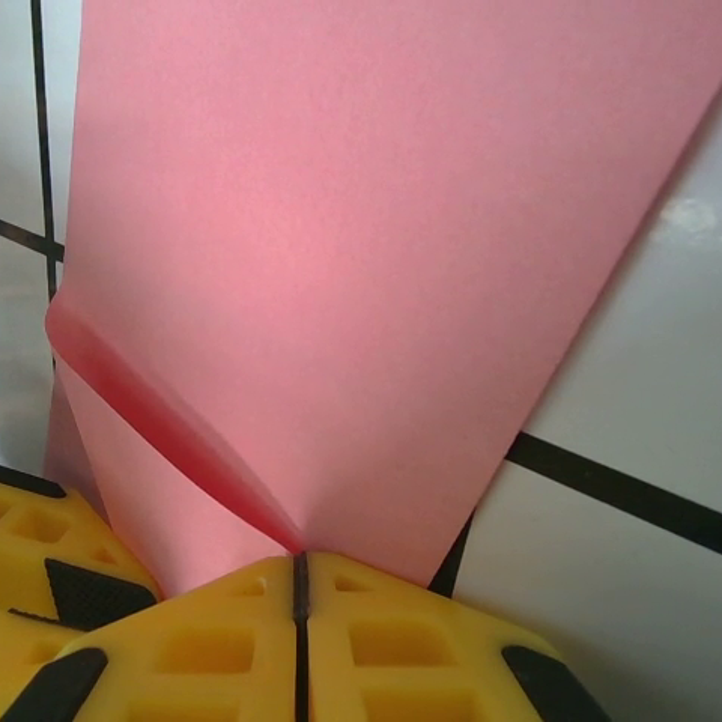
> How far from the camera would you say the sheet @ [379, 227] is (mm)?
About 72 mm from the camera.
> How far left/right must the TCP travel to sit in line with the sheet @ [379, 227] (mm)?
Around 9 mm right.
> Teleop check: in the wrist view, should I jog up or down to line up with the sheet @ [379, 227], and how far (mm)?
Looks like 55 mm up.
